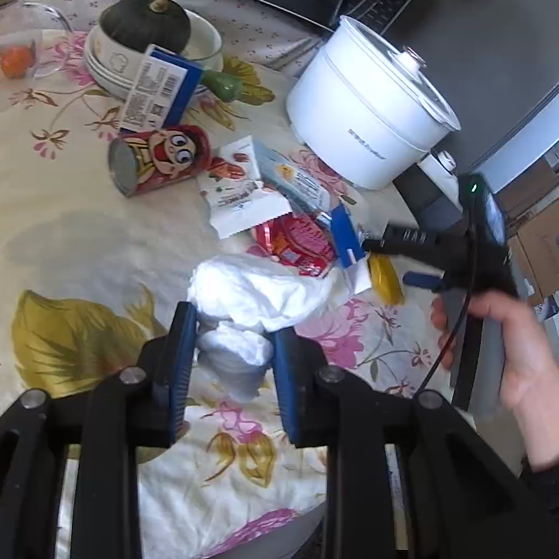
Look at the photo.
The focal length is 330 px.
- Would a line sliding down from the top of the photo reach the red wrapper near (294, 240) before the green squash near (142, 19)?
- No.
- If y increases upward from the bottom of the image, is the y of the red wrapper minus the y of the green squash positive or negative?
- Negative.
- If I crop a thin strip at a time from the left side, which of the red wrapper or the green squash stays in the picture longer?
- The red wrapper.
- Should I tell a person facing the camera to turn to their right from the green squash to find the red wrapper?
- No.
